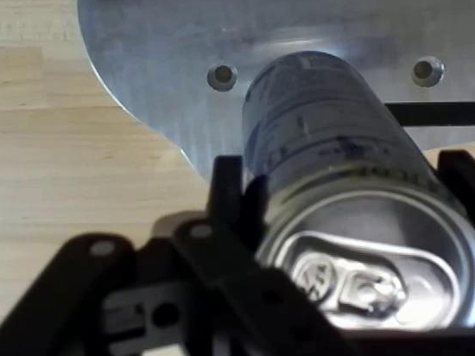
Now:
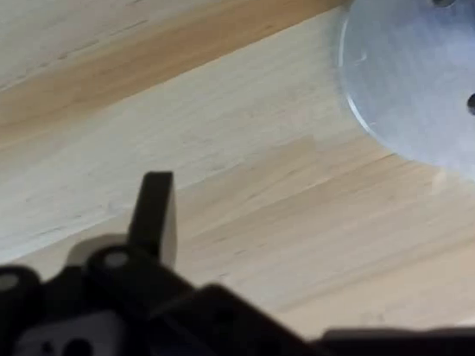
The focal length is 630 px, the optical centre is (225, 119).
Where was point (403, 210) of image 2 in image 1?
[120, 177]
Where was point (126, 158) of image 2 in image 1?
out of view
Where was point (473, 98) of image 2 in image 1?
[222, 69]
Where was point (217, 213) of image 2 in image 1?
out of view
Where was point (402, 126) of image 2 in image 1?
[129, 69]
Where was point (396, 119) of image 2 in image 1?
[124, 58]
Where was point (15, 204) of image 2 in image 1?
out of view
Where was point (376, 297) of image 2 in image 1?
hidden
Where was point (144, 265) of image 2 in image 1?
on the gripper
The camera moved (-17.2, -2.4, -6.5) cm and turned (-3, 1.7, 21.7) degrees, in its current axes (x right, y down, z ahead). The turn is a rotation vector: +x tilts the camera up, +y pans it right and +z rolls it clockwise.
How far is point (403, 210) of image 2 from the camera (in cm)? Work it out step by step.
Same point in image 1: (120, 177)
Lens distortion: small
Corrected for the turn = (120, 177) rotated by (3, -1.7, -21.7) degrees = (124, 183)
Shift in x = 124 - 403 = -279 px
Pixels from centre = 124 - 225 = -101 px
Depth = (focal length · move right - pixels from centre · move ahead) / shift = (630 · (-17.2) - (-101) · (-6.5)) / (-279) = (-10836 - 656.5) / (-279) = -11492.5 / (-279) = 41.2 cm
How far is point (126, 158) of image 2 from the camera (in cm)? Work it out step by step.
Same point in image 1: out of view, so can't triangulate
Estimated depth ≈ 39.4 cm
